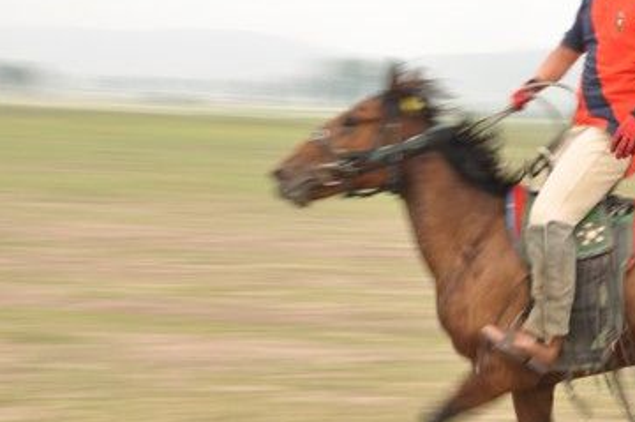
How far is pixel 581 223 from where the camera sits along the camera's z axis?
12341 mm

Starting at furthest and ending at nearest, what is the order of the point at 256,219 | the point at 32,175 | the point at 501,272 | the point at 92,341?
the point at 32,175
the point at 256,219
the point at 92,341
the point at 501,272

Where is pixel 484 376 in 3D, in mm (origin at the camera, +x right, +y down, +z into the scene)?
(681, 677, 12176)

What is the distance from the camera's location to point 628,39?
1232 cm

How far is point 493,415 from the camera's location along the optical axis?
701 inches

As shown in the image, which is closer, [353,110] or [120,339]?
[353,110]

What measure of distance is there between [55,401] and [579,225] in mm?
6416

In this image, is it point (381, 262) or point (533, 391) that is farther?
point (381, 262)

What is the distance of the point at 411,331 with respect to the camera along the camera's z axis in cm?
2357

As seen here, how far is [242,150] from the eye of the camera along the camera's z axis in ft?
210

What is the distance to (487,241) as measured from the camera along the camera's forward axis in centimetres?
1267

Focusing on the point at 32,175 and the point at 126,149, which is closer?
the point at 32,175

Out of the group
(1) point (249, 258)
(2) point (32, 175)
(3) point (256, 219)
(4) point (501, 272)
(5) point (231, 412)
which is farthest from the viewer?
(2) point (32, 175)

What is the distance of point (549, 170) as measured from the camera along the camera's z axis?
42.5 feet

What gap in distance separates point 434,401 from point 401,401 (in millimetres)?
445

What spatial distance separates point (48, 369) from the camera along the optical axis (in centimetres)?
1975

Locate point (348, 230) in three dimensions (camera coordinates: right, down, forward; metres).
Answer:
(0.38, 0.24, 36.79)

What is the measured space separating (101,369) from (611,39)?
322 inches

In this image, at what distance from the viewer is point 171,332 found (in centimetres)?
2283

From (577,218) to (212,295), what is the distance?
14.4 meters

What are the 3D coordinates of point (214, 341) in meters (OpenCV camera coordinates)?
(-0.77, 0.97, 22.18)

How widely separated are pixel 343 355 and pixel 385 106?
837cm

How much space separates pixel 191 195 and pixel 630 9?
31.2m
